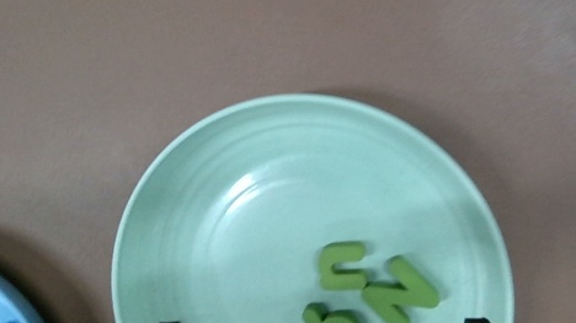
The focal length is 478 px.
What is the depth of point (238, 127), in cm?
23.5
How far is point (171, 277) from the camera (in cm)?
25.8
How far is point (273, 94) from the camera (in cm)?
25.0
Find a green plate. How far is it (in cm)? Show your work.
Pixel: (232, 213)
Edge pixels: (112, 270), (510, 270)
Size in the image = 510 − 112 = 398 px
Actual size ≈ 19.5 cm
Distance = focal length × actual size / size in the image = 478 × 19.5 / 398 = 23.4 cm
